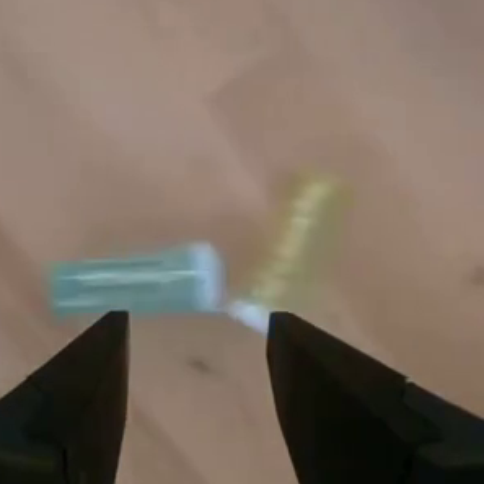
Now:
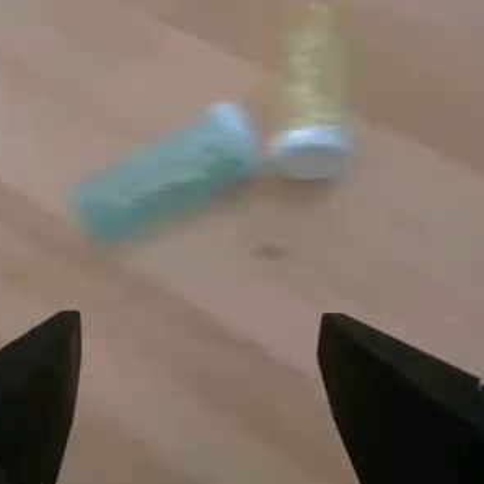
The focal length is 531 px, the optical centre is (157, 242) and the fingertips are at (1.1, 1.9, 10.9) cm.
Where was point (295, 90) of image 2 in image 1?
[277, 252]
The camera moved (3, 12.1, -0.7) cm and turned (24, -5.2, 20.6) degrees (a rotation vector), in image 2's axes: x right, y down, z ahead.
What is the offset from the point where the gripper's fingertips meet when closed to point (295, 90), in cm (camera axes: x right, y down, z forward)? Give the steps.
In image 1: (277, 252)
Lens distortion: small
Corrected for the turn = (277, 252) rotated by (-24, 5.2, -20.6) degrees = (379, 429)
Disparity in y = 429 - 90 = 339 px
Pixels from centre = 429 - 242 = 187 px
Depth = (focal length * move down - pixels from centre * move ahead) / disparity = (531 * 12.1 - 187 * (-0.7)) / 339 = (6425.1 - (-130.9)) / 339 = 6556 / 339 = 19.3 cm
Right of the camera = (x - centre x) * depth / focal length = (295 - 157) * 19.3 / 531 = 5.0 cm
Down from the camera = (y - centre y) * depth / focal length = (90 - 242) * 19.3 / 531 = -5.5 cm
Offset = (right, down, depth) - fingertips = (5.0, -5.5, 19.3) - (1.1, 1.9, 10.9) = (3.9, -7.4, 8.4) cm
Between the fingers? no
